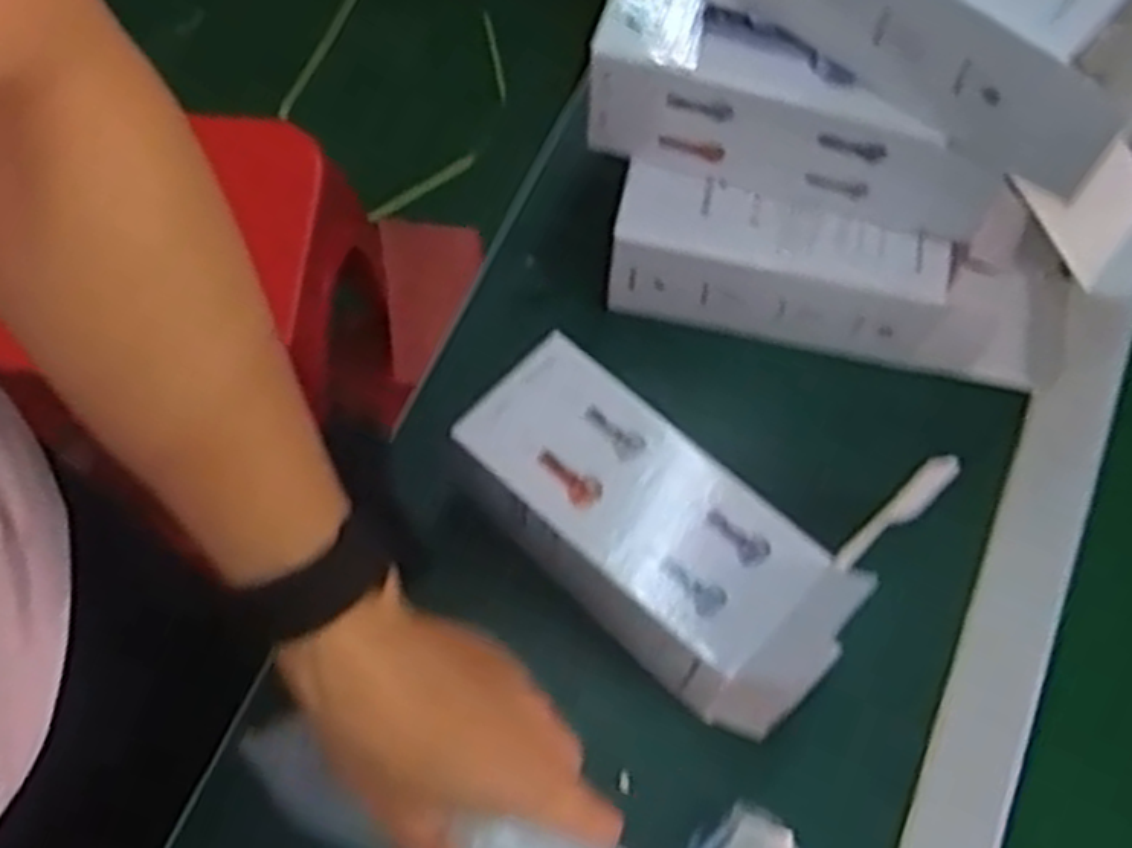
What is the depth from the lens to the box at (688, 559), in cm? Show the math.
Edge pixels: (475, 405), (826, 675)
Real span across the line of sight: about 20.1 cm
Span in the image = sqrt((826 - 475)^2 + (675 - 405)^2) = 443 px
Focal length: about 1160 px
Depth = focal length * real span / span in the image = 1160 * 20.1 / 443 = 52.6 cm
